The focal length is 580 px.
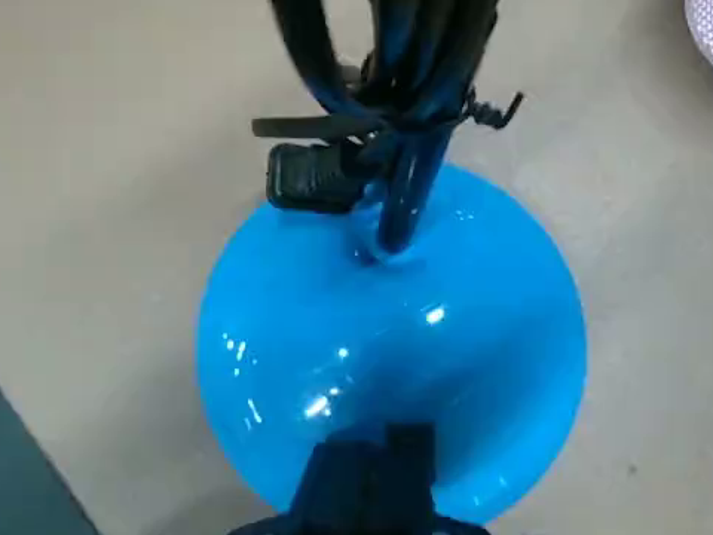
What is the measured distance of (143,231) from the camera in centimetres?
22.1

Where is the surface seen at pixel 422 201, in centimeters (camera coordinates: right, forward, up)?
(1.8, 15.5, 1.8)

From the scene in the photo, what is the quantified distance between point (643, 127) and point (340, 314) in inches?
5.77

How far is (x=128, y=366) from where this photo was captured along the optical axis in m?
0.21

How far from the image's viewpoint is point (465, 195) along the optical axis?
0.21 metres

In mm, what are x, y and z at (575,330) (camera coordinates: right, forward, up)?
(79, 201, -23)

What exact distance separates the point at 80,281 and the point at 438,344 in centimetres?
13.2

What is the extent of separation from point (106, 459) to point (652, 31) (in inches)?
10.75

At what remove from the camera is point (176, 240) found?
0.721ft

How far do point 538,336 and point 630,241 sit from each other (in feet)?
0.19

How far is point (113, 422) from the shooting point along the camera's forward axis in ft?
0.67

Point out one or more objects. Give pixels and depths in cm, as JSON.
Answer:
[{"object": "lamp", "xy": [392, 329], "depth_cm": 20.5}]

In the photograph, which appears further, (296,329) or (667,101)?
(667,101)

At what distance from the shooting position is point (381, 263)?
196mm

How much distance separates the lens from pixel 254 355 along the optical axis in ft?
0.66

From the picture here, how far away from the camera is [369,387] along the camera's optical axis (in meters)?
0.20

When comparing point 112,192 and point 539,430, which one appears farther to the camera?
point 112,192
